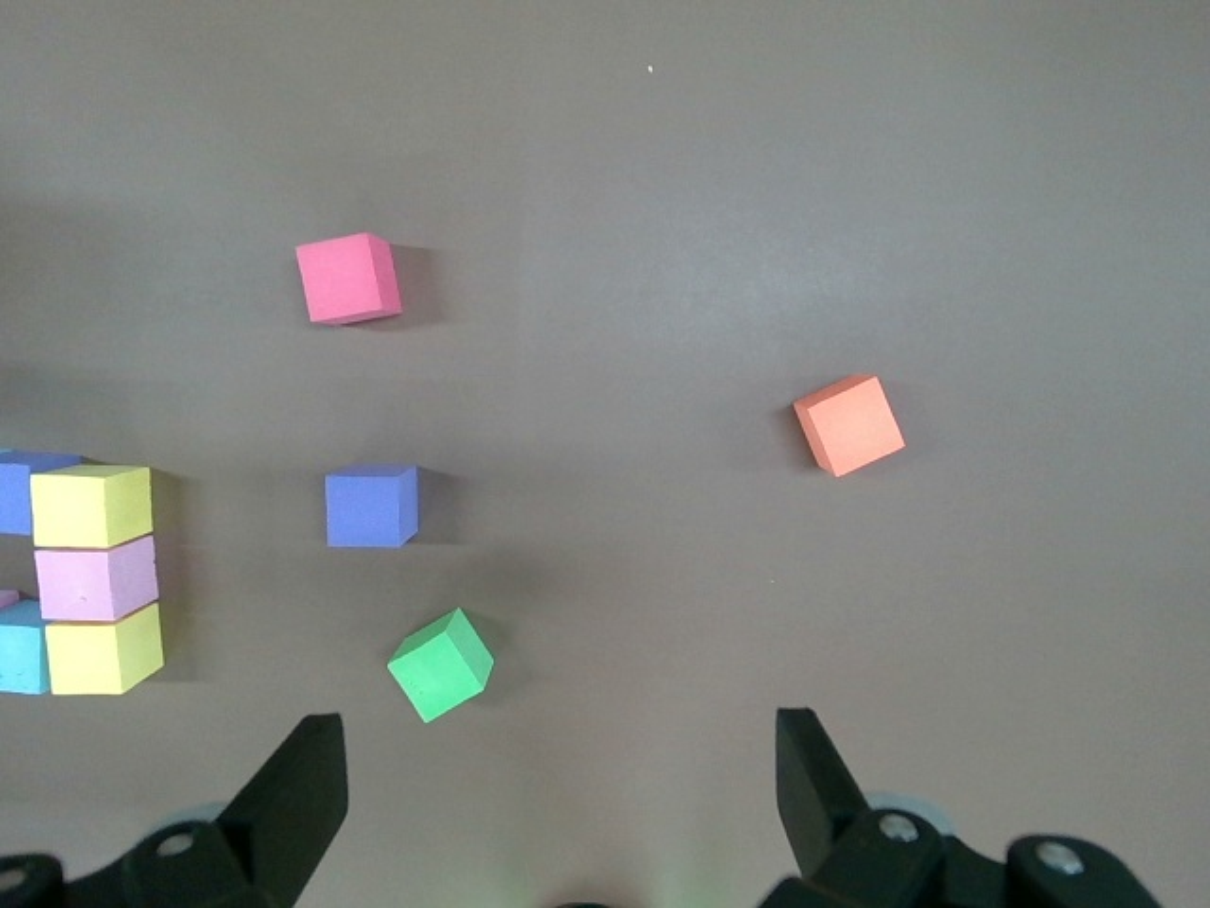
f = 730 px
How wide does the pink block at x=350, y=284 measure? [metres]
0.071 metres
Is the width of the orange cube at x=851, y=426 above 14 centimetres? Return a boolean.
False
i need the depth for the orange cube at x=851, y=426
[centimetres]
57.9 centimetres
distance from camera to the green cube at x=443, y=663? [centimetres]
60.8 centimetres
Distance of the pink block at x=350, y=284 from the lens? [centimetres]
57.1 centimetres
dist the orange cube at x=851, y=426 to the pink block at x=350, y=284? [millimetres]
410 millimetres
